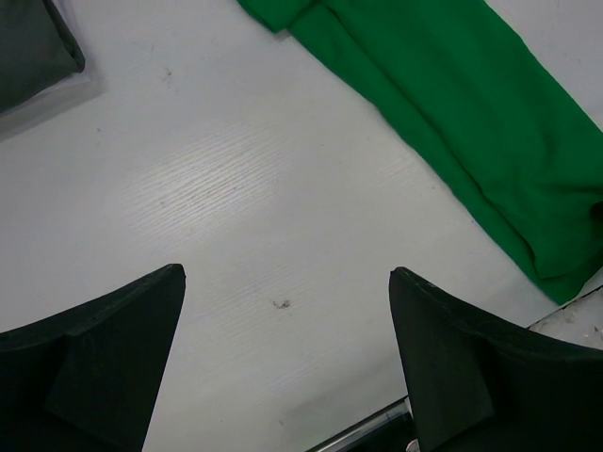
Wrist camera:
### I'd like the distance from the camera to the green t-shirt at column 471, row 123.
approximately 38.4 centimeters

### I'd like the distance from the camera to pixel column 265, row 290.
approximately 37.5 centimeters

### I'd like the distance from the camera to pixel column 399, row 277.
approximately 13.3 centimeters

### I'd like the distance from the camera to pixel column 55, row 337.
approximately 7.6 centimeters

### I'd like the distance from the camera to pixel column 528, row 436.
approximately 6.3 centimeters

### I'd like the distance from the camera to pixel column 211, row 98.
approximately 39.1 centimeters

